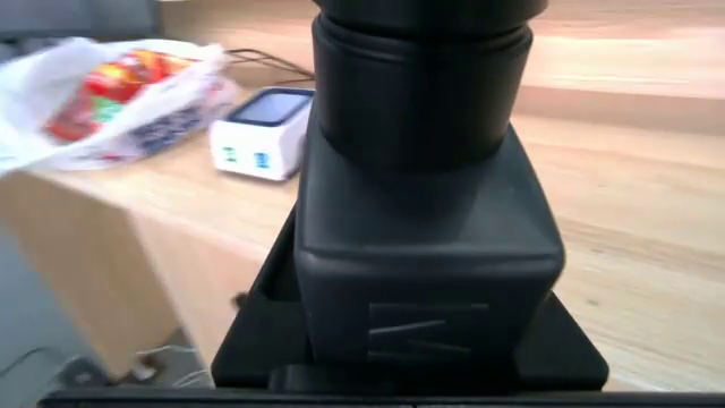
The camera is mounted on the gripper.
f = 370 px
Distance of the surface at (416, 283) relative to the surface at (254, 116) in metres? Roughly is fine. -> 0.40 meters.
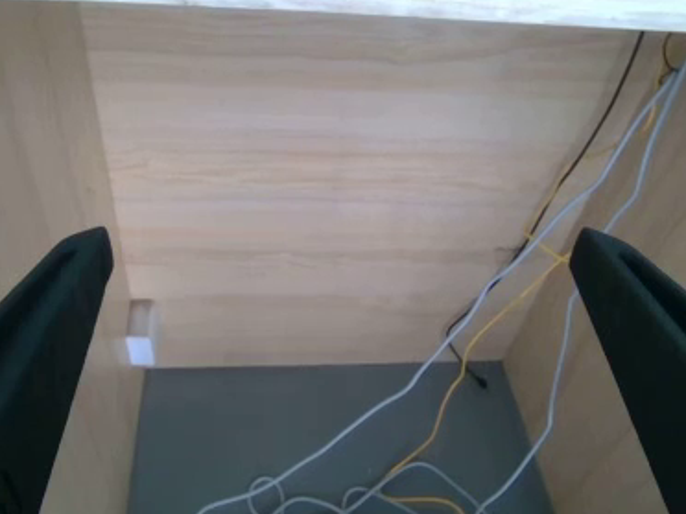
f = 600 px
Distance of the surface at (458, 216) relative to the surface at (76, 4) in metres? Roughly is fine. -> 0.61 meters.
